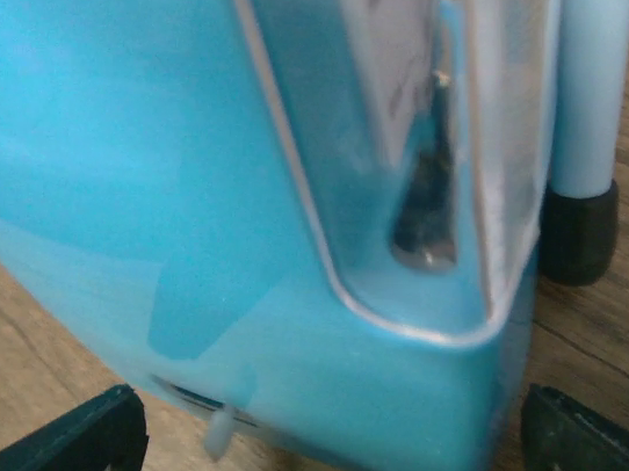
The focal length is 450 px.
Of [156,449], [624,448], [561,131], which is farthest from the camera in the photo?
[156,449]

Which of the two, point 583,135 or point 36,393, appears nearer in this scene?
point 583,135

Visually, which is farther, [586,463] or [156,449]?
[156,449]

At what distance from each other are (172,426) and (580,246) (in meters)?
0.119

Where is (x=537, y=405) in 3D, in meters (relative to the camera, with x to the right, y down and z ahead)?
(0.044, 0.034, 0.086)

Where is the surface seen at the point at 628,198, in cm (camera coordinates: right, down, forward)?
(9.2, -1.1, 13.0)

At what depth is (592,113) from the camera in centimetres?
8.1

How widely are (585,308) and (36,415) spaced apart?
0.168 m

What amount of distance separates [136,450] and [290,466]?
4.5cm

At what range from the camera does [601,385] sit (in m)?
0.110

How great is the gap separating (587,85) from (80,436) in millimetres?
103

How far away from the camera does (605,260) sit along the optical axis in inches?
4.06

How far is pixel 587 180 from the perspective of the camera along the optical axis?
8.9cm

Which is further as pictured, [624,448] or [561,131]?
[561,131]

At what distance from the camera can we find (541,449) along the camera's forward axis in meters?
0.084

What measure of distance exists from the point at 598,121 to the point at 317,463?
0.103 m

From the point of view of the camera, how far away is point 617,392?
109 mm

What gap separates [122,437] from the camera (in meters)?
0.086

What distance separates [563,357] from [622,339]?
0.016 meters

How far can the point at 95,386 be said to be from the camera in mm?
143

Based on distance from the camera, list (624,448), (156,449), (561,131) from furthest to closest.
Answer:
(156,449), (561,131), (624,448)

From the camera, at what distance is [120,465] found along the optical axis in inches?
3.35

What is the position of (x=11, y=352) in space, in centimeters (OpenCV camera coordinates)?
(-10.5, 4.0, 15.6)
